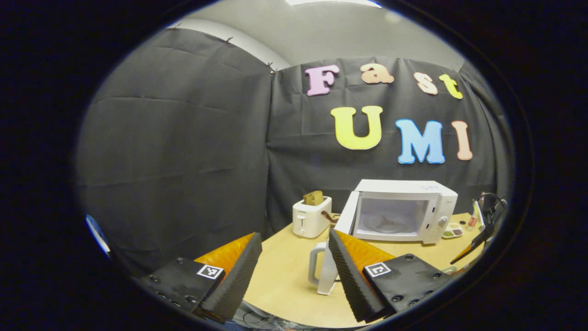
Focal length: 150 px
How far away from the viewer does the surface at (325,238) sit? Depth: 0.599 m.
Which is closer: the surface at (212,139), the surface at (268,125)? The surface at (212,139) sits closer.
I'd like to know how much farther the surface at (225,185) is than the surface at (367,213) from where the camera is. The surface at (225,185) is 0.291 m farther back.
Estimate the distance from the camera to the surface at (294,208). I'd say 0.626 m.
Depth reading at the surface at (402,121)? 0.733 m.
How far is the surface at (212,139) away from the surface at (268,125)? I get 0.530 m.
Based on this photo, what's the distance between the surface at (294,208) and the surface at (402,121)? They're about 0.916 m apart.
